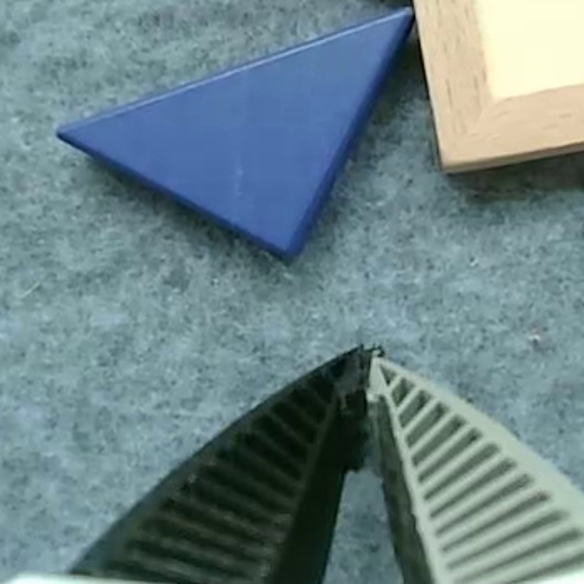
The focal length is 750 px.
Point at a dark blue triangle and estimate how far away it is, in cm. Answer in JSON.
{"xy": [247, 144], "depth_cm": 12.8}
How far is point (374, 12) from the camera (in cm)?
13.8
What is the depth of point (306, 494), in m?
0.10
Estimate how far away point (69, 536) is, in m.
0.14
